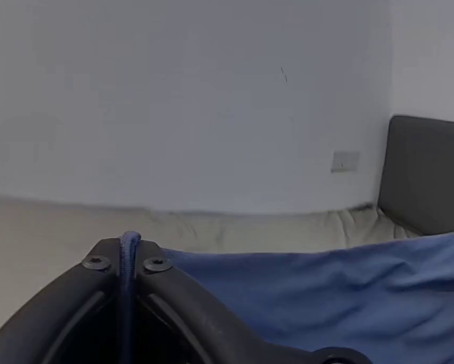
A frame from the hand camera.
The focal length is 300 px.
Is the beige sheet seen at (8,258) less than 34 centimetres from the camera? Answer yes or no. No
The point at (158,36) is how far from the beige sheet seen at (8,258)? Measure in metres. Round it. 1.03
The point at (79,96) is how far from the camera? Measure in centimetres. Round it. 112
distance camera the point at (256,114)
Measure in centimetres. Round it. 133
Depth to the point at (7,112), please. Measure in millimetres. 1055
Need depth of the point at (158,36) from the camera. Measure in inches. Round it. 44
